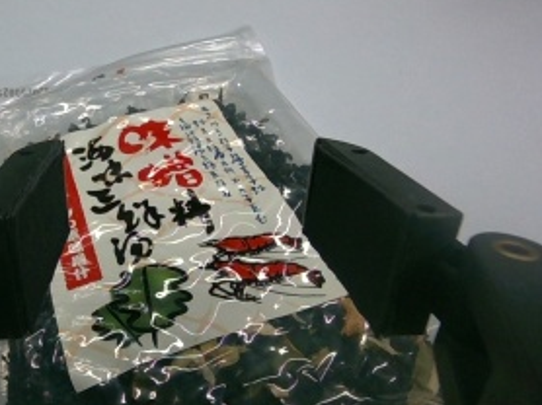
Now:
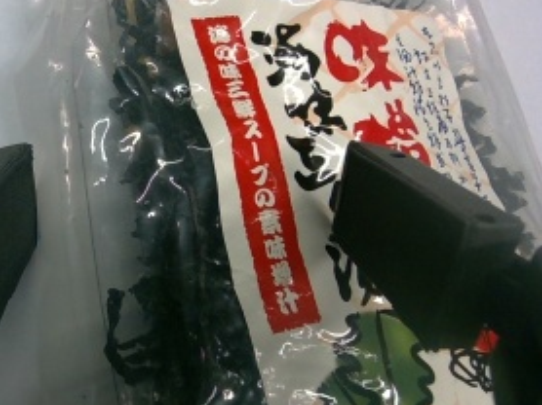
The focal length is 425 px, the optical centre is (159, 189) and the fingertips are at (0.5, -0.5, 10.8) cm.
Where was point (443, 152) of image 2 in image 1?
[217, 169]
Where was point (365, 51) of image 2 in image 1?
[150, 134]
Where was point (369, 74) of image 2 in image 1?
[152, 144]
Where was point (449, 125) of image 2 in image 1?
[227, 153]
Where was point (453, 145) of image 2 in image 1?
[229, 163]
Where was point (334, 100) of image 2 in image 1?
[123, 164]
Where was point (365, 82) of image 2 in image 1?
[148, 149]
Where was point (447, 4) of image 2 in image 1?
[234, 88]
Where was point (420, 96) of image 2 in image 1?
[198, 144]
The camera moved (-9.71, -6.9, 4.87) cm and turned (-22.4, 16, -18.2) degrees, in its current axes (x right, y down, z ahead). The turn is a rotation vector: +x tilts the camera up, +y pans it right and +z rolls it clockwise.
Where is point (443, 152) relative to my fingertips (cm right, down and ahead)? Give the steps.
Same point in image 1: (217, 169)
Lens distortion: small
Without the rotation = (217, 169) rotated by (22.4, -16, 18.2) degrees = (130, -6)
Disparity in x = 130 - 443 = -313 px
Pixels from centre = 130 - 159 = -29 px
Depth = (focal length * move right - pixels from centre * move ahead) / disparity = (425 * (-9.71) - (-29) * 4.87) / (-313) = (-4126.75 - (-141.23)) / (-313) = -3985.52 / (-313) = 12.7 cm
Right of the camera = (x - centre x) * depth / focal length = (443 - 159) * 12.7 / 425 = 8.5 cm
Down from the camera = (y - centre y) * depth / focal length = (152 - 189) * 12.7 / 425 = -1.1 cm
Offset = (right, down, depth) - fingertips = (8.5, -1.1, 12.7) - (0.5, -0.5, 10.8) = (8.0, -0.6, 1.9) cm
Between the fingers? no
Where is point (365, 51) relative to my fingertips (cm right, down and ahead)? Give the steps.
Same point in image 1: (150, 134)
Lens distortion: small
Without the rotation = (150, 134) rotated by (22.4, -16, 18.2) degrees = (69, -80)
Disparity in x = 69 - 365 = -296 px
Pixels from centre = 69 - 159 = -90 px
Depth = (focal length * move right - pixels from centre * move ahead) / disparity = (425 * (-9.71) - (-90) * 4.87) / (-296) = (-4126.75 - (-438.3)) / (-296) = -3688.45 / (-296) = 12.5 cm
Right of the camera = (x - centre x) * depth / focal length = (365 - 159) * 12.5 / 425 = 6.1 cm
Down from the camera = (y - centre y) * depth / focal length = (51 - 189) * 12.5 / 425 = -4.1 cm
Offset = (right, down, depth) - fingertips = (6.1, -4.1, 12.5) - (0.5, -0.5, 10.8) = (5.6, -3.6, 1.7) cm
Between the fingers? no
